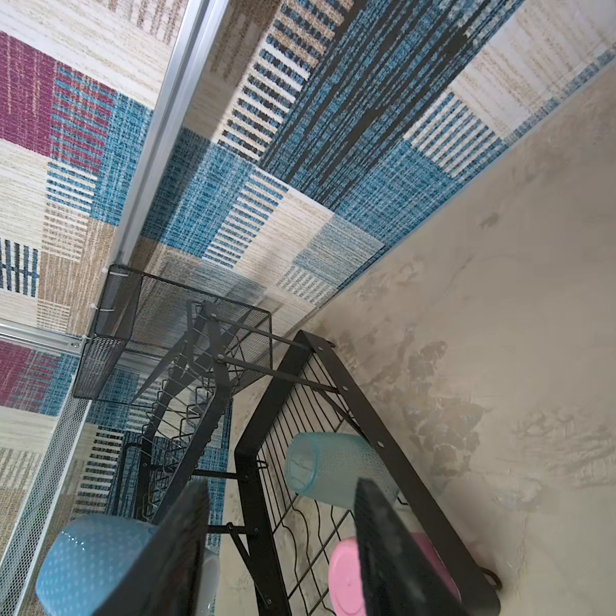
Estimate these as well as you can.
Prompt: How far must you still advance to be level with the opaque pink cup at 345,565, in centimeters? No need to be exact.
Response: Looks like 11 centimeters.

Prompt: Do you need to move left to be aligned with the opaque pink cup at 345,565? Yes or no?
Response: No.

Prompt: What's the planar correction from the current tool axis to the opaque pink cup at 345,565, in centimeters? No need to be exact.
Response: You'd move 6 centimeters to the right and 24 centimeters down.

